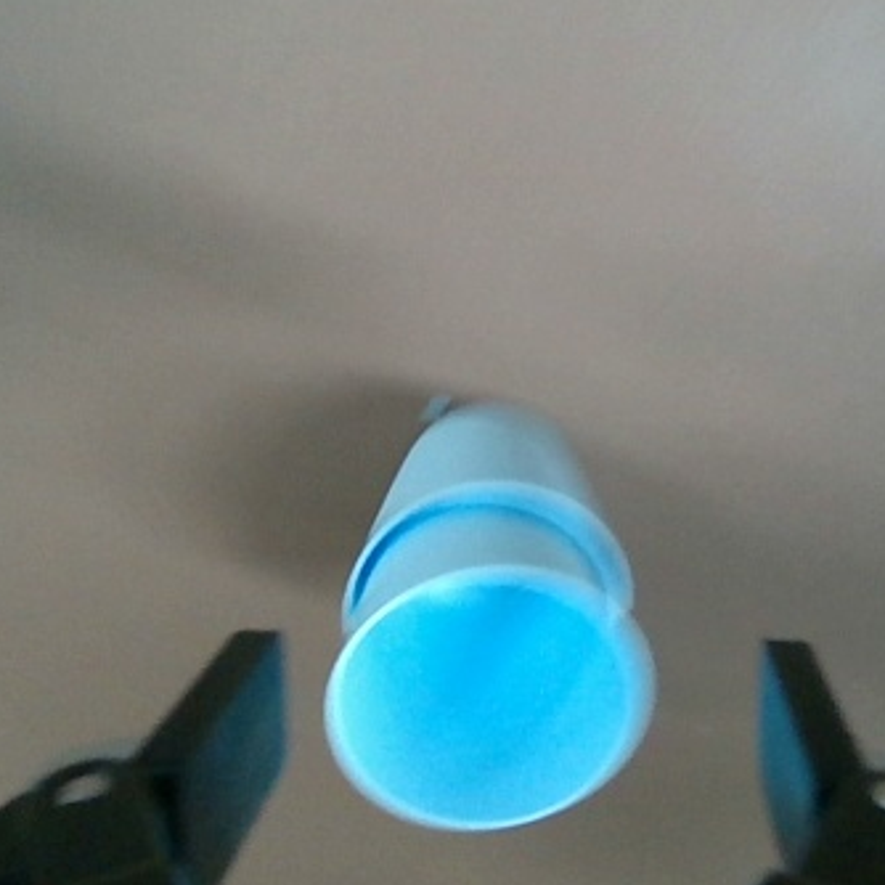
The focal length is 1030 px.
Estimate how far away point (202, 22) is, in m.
0.304
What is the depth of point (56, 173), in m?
0.313
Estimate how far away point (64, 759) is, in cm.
37.4
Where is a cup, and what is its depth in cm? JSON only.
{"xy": [515, 737], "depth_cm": 24.4}
